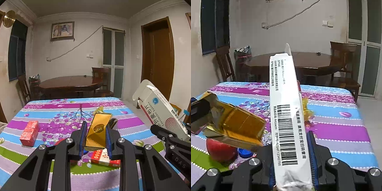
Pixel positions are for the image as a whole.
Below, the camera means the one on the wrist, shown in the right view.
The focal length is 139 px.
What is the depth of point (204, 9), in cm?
127.9
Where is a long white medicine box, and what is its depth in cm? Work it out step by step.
Pixel: (287, 116)
Endpoints: (271, 133), (305, 129)
Size in the image = sqrt((305 - 271)**2 + (133 - 129)**2) = 34 px
Actual size ~ 2.0 cm
Distance = focal length * actual size / size in the image = 139 * 2.0 / 34 = 8.2 cm
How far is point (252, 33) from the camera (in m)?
2.158
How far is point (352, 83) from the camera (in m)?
1.751
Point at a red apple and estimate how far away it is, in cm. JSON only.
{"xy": [221, 152], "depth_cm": 26.7}
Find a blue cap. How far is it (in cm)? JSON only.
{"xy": [244, 153], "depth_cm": 29.8}
